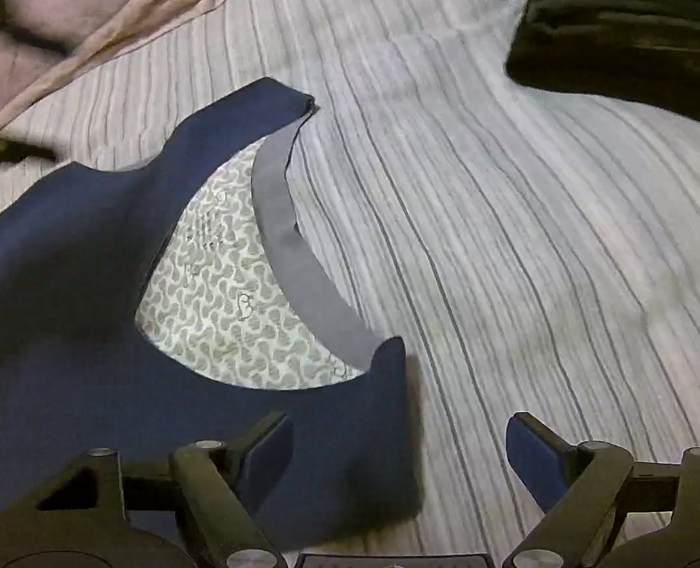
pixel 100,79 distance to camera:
430 mm
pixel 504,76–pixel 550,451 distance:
262 mm
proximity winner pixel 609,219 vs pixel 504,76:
pixel 609,219
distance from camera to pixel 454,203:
259 mm
